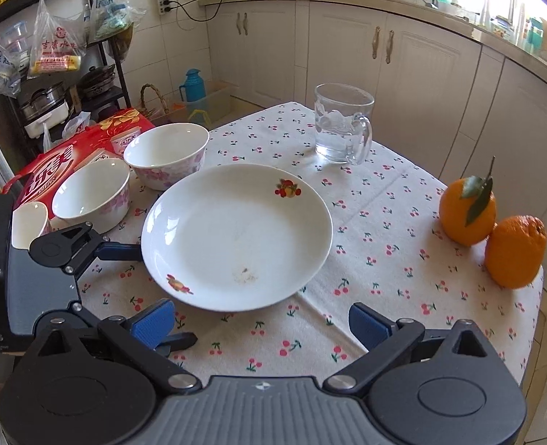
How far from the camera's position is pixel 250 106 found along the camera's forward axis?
160.9 cm

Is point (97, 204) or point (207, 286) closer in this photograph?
point (207, 286)

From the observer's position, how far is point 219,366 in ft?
0.622

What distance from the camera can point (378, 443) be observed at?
0.034m

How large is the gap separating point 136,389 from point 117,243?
0.714 ft

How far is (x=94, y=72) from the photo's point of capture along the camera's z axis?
101.5 centimetres

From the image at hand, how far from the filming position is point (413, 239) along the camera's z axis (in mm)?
281

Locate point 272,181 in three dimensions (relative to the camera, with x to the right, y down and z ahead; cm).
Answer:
(-0.1, -4.6, 30.6)

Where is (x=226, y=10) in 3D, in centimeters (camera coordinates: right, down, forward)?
(-26.0, -127.1, 122.8)

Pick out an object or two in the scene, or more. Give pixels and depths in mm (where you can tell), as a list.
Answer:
- red box (53, 165): 448 mm
- small white cup (29, 227)

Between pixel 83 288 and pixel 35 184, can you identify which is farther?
pixel 35 184

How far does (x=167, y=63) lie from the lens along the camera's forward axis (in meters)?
1.423

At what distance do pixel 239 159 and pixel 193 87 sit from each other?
136.7 cm

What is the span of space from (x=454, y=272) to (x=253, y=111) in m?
1.579

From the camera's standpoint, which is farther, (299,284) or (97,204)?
(97,204)

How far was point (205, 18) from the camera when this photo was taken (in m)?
1.362

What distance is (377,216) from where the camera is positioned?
0.303 m

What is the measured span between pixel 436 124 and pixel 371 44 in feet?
1.311
